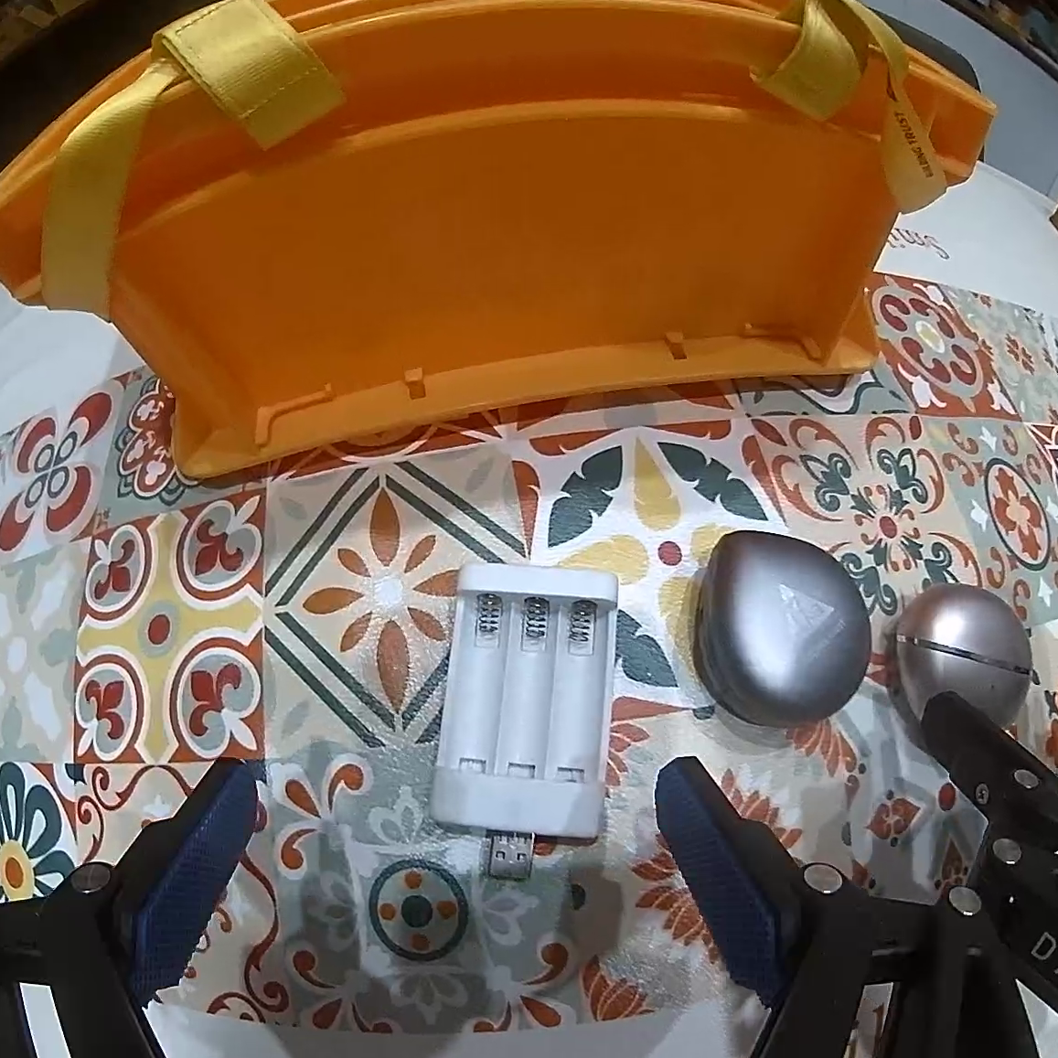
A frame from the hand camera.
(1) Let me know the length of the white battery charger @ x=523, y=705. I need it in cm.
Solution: 9.0 centimeters
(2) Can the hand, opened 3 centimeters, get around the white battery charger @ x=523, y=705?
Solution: no
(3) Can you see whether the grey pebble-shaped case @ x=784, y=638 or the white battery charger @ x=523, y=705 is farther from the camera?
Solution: the white battery charger
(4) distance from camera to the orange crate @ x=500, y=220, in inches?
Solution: 4.7 inches
